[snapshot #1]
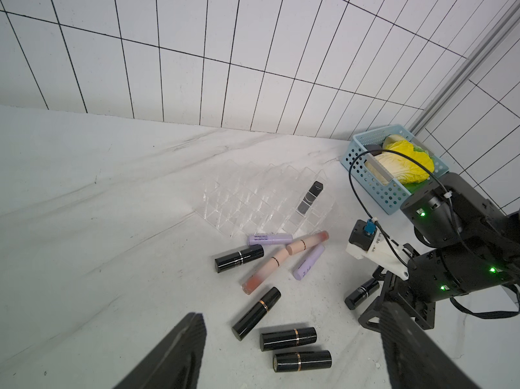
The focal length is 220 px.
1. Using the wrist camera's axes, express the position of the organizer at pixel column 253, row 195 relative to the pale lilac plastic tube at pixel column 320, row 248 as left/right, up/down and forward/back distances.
128 mm to the left, 92 mm up and 31 mm forward
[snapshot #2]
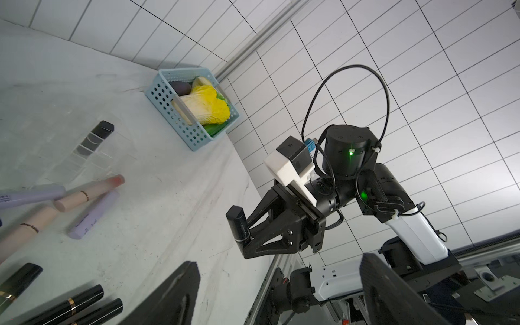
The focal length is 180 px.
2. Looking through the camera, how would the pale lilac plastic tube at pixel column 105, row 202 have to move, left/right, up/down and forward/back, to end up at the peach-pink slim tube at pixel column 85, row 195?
11 mm to the left, 15 mm up and 23 mm back
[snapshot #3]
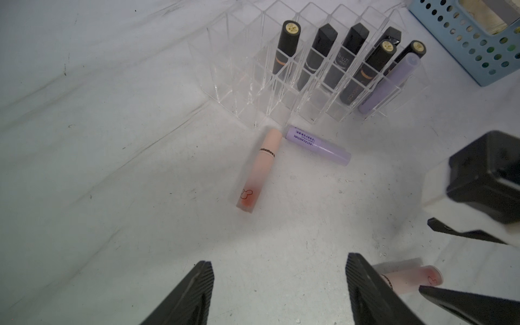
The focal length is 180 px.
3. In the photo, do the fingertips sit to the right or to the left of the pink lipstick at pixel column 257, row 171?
right
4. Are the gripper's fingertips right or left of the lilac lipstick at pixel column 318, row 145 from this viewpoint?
left
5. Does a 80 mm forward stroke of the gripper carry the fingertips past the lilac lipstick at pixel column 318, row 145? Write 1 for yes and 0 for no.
0
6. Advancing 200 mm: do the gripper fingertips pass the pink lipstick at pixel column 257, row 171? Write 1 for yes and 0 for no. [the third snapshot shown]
1
